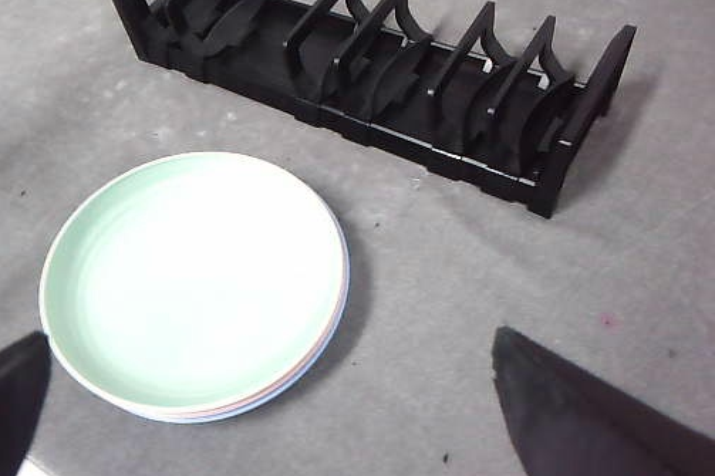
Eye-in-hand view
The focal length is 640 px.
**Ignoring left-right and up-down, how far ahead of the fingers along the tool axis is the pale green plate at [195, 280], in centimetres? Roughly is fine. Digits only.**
30

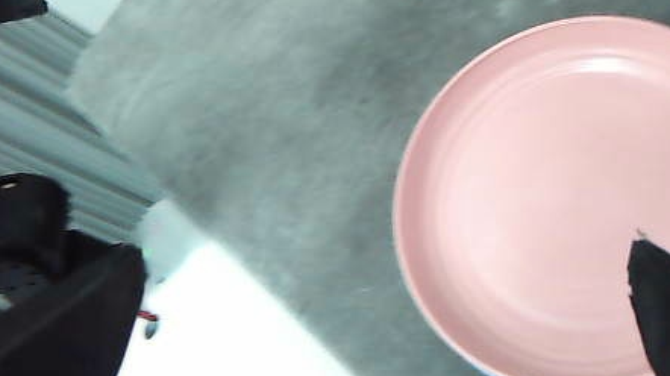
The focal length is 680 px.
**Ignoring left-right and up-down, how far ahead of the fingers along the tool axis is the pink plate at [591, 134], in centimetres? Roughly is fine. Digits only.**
25

